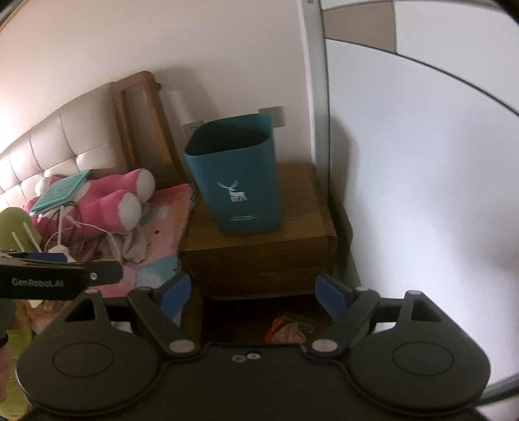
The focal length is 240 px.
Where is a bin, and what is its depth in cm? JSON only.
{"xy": [229, 154], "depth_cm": 51.9}
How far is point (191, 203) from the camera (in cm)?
86.4
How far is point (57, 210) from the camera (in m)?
0.596
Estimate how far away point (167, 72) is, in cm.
68.4
